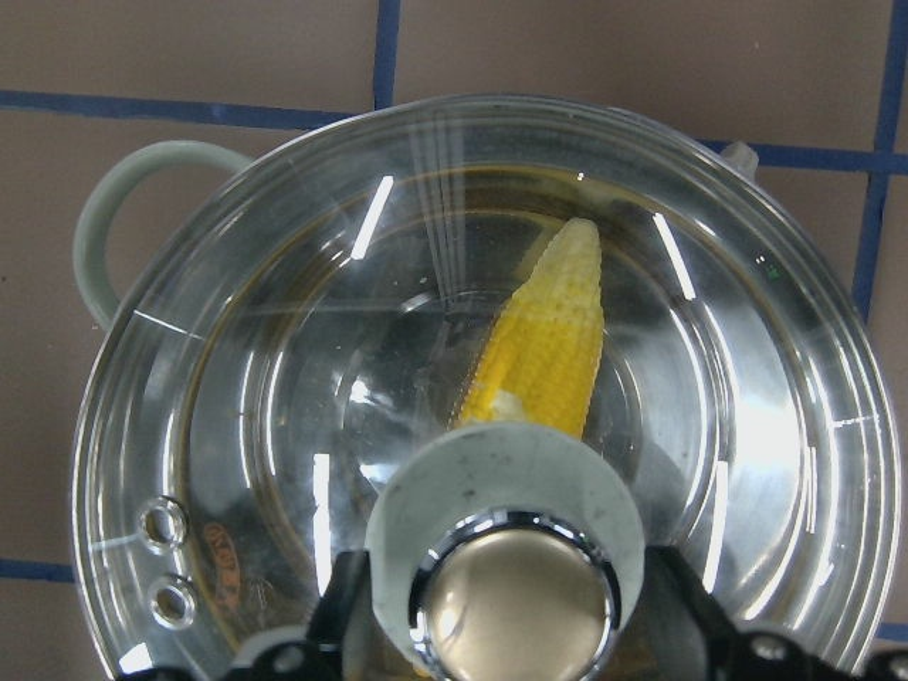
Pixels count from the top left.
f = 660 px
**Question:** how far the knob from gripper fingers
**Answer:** approx. 23 mm

